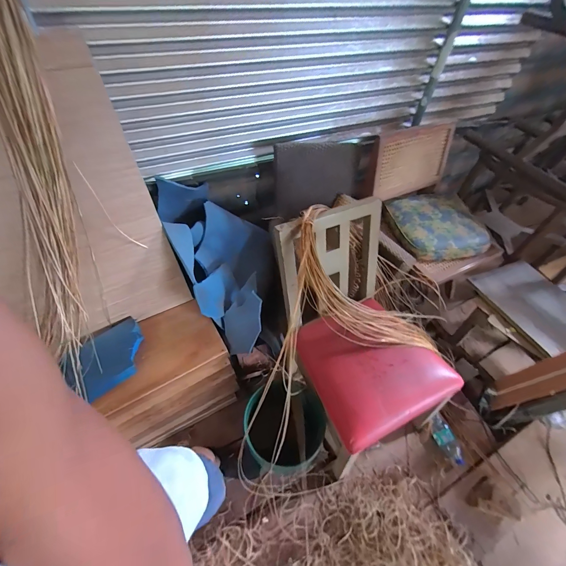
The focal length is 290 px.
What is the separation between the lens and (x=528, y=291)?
132.5 centimetres

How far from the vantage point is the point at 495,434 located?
1262 millimetres

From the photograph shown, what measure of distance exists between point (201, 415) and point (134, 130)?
3.742ft

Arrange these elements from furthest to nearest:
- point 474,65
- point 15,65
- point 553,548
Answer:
point 474,65 > point 553,548 > point 15,65

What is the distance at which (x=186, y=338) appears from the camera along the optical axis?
114.5 centimetres

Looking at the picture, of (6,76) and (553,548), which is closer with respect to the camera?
(6,76)

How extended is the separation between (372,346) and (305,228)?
1.569 feet

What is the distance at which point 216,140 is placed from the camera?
1166mm

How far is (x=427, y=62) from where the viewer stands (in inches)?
50.57

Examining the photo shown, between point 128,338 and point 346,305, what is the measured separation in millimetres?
830

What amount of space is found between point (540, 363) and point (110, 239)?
1.677 metres

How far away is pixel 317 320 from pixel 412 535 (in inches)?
31.75

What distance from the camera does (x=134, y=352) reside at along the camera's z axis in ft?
3.486

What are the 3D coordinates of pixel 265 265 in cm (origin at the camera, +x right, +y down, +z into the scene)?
(-8.6, -8.6, 136.1)

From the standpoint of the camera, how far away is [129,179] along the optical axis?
0.955 meters

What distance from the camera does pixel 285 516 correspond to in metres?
1.073

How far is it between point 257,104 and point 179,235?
60.5 centimetres

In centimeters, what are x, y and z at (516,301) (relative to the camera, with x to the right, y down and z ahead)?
(110.8, 8.8, 135.9)

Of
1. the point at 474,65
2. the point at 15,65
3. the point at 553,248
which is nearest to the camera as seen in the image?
the point at 15,65

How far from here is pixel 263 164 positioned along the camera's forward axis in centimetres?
131.1

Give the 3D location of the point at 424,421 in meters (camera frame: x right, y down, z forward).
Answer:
(0.603, 0.593, 1.221)

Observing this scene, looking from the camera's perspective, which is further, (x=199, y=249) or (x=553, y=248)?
(x=553, y=248)

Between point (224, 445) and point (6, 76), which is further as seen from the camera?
point (224, 445)
